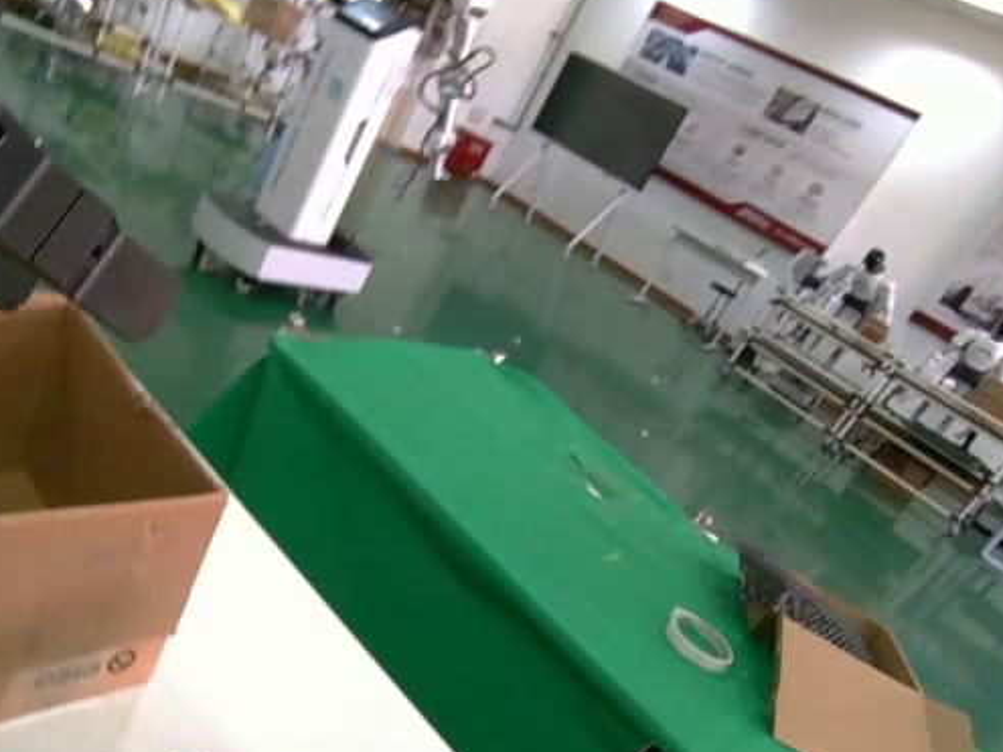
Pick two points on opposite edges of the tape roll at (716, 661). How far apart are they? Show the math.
Real size ≈ 9.1 cm
Opposite edges: (670, 618), (729, 667)
Apparent size = √((729 − 670)² + (667 − 618)²) = 77 px
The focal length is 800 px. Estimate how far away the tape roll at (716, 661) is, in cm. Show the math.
Distance = focal length × real size / apparent size = 800 × 9.1 / 77 = 94.5 cm
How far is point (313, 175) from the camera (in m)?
3.078
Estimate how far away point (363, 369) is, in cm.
122.8
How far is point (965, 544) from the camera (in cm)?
545.7
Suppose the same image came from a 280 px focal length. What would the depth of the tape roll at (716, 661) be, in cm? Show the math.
Distance = focal length × real size / apparent size = 280 × 9.1 / 77 = 33.1 cm
